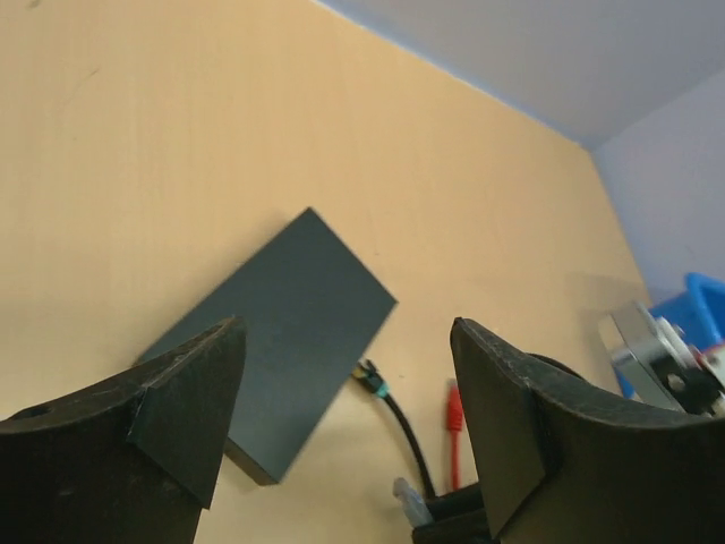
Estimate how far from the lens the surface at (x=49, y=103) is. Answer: about 10 in
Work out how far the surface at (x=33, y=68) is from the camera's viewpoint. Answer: about 10 in
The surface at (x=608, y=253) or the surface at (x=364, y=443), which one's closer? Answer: the surface at (x=364, y=443)
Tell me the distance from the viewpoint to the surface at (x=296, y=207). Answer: about 14 in
